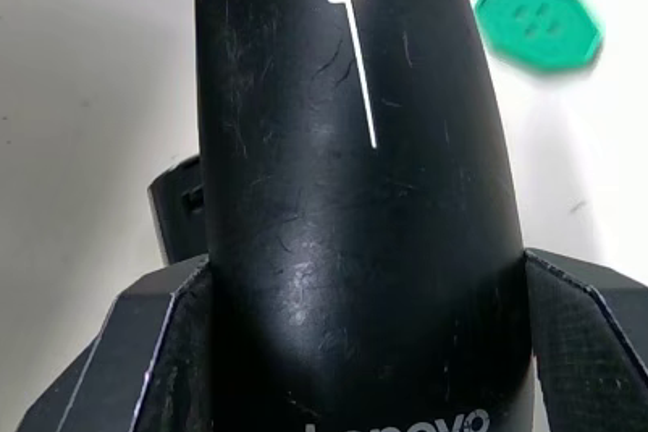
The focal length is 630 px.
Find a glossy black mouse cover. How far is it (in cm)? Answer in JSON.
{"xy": [370, 340], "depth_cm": 8.5}
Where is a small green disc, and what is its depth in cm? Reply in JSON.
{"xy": [537, 25], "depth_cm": 23.7}
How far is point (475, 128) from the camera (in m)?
0.103
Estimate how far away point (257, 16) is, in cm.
10.4
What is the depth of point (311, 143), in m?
0.094
